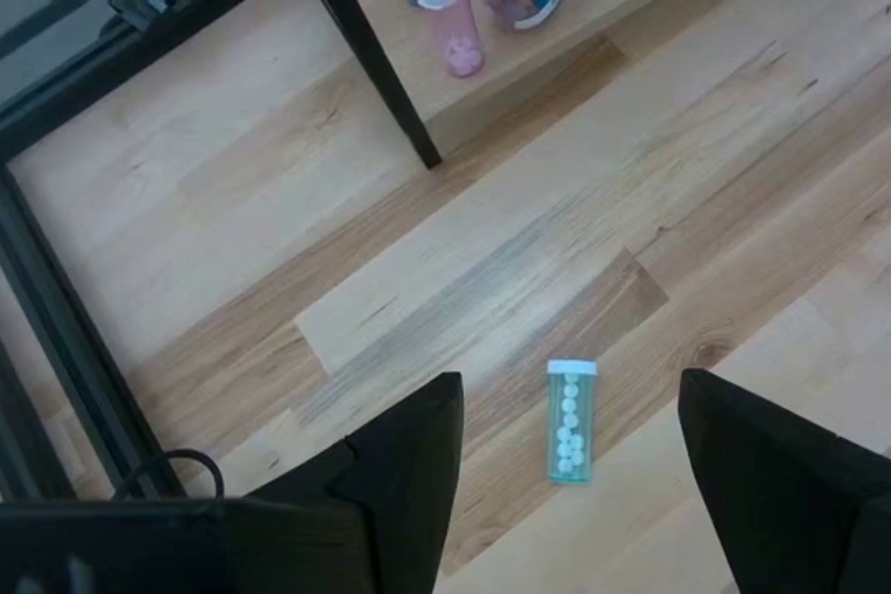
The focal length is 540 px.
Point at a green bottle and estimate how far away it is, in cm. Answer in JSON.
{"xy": [570, 419], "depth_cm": 28.4}
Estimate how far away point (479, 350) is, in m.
0.312
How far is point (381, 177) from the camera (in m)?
0.344
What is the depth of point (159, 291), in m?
0.339
